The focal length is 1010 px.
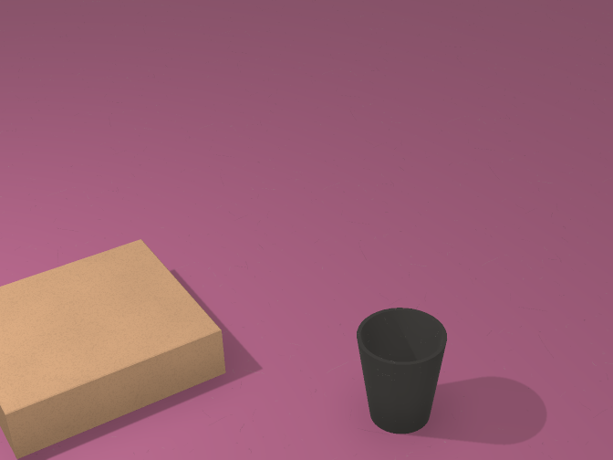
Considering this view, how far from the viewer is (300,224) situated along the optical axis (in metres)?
1.006

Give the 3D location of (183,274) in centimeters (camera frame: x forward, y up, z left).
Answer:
(94.0, -4.1, 11.4)

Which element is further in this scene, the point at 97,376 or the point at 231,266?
the point at 231,266

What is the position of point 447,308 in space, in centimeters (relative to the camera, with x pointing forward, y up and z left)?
(88.3, -6.9, -12.3)

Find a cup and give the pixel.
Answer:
[397,381]

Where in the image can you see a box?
(85, 344)

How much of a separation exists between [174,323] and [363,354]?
0.546 feet

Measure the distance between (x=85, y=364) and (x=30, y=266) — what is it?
22.5cm

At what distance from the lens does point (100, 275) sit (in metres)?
0.863

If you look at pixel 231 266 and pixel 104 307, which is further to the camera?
pixel 231 266

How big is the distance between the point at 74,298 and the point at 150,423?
0.131 metres

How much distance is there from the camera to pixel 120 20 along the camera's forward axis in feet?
4.891

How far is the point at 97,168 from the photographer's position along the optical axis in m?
1.116

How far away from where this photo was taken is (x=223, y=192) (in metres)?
1.064

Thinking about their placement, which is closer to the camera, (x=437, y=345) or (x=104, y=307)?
(x=437, y=345)

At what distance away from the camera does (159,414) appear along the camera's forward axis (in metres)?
0.782

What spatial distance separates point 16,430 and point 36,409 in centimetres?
2.1

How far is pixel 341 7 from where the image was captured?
1506 mm

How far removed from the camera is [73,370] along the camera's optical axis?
76.0 centimetres
